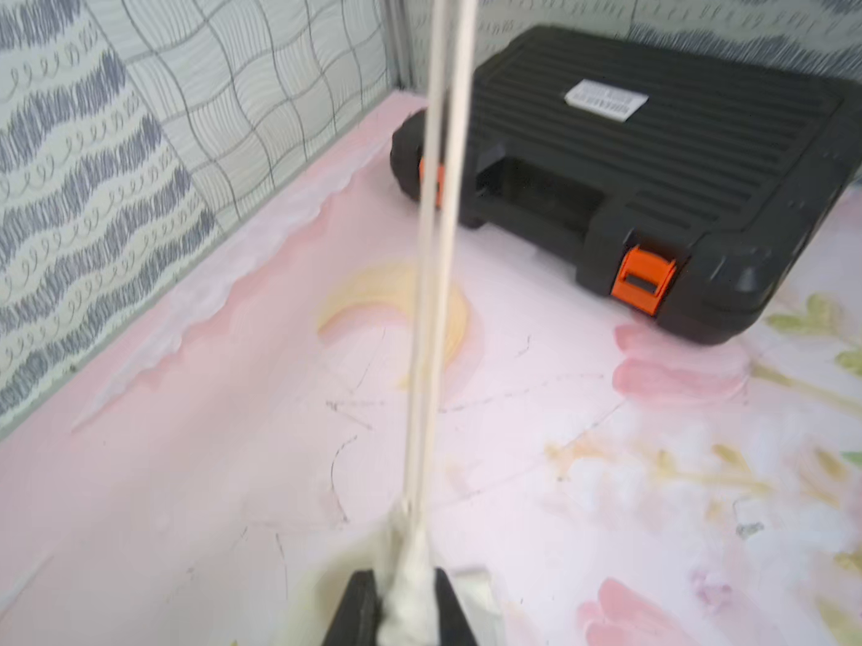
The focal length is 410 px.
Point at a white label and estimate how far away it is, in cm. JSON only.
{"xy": [606, 102], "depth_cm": 40.9}
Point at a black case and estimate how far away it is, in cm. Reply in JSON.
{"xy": [710, 192], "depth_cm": 32.1}
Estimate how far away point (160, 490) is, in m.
0.357
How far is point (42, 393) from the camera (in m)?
0.460
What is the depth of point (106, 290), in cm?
47.2
